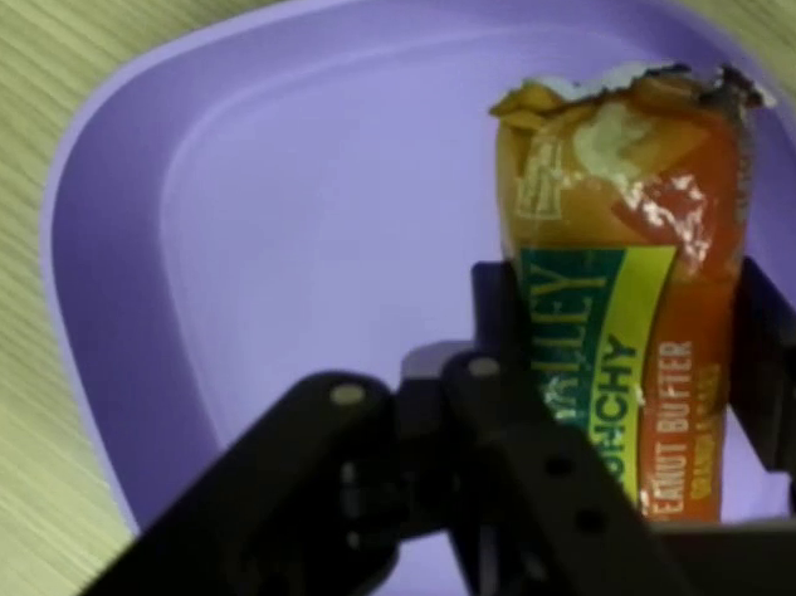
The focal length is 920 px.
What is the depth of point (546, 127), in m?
0.14
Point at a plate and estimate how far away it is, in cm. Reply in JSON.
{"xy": [315, 193], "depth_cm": 23.1}
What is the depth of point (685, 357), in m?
0.15
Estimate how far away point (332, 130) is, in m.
0.22
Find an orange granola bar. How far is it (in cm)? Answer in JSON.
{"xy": [621, 166], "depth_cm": 14.0}
